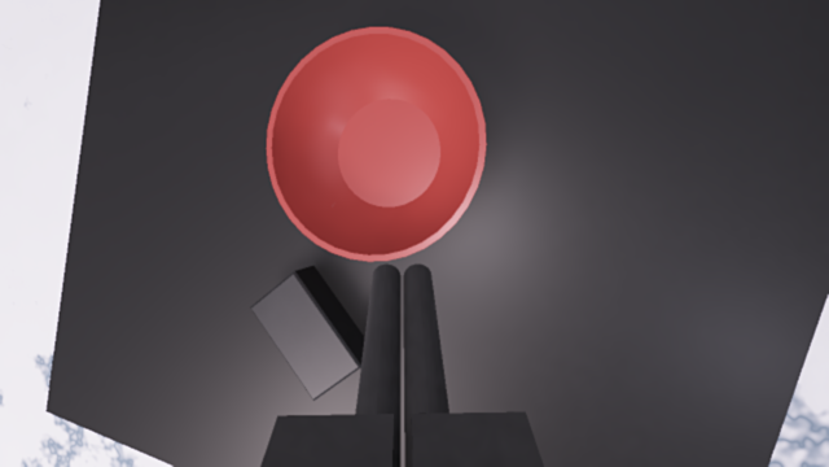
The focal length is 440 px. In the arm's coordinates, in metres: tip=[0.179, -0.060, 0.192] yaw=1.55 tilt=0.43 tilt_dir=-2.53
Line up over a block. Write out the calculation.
Block: at (311, 330)
Going straight down, the gripper lands at: (463, 251)
Offset right in the picture: about -0.080 m
Offset up in the picture: about -0.043 m
Picture right, in the arm's axes = (cos(yaw), sin(yaw)) = (cos(1.55), sin(1.55)) = (0.021, 1.000)
Picture up, in the arm's axes = (-sin(yaw), cos(yaw)) = (-1.000, 0.021)
Move = offset right * picture right + offset up * picture up = -0.080 * (0.021, 1.000) + (-0.043) * (-1.000, 0.021) = (0.041, -0.081) m
Goal = tip + move = (0.179, -0.060) + (0.041, -0.081) = (0.220, -0.141) m
Length of the move = sqrt(0.041^2 + (-0.081)^2) = 0.091 m
Already lined up (within 0.02 m)? 0.091 >= 0.02, so no
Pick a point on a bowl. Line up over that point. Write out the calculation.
Bowl: at (376, 144)
Going straight down, the gripper lands at: (463, 251)
Offset right in the picture: about -0.049 m
Offset up in the picture: about 0.060 m
Picture right, in the arm's axes = (cos(yaw), sin(yaw)) = (cos(1.55), sin(1.55)) = (0.021, 1.000)
Picture up, in the arm's axes = (-sin(yaw), cos(yaw)) = (-1.000, 0.021)
Move = offset right * picture right + offset up * picture up = -0.049 * (0.021, 1.000) + 0.060 * (-1.000, 0.021) = (-0.061, -0.048) m
Goal = tip + move = (0.179, -0.060) + (-0.061, -0.048) = (0.118, -0.108) m
Length of the move = sqrt((-0.061)^2 + (-0.048)^2) = 0.078 m
Already lined up (within 0.02 m)? 0.078 >= 0.02, so no
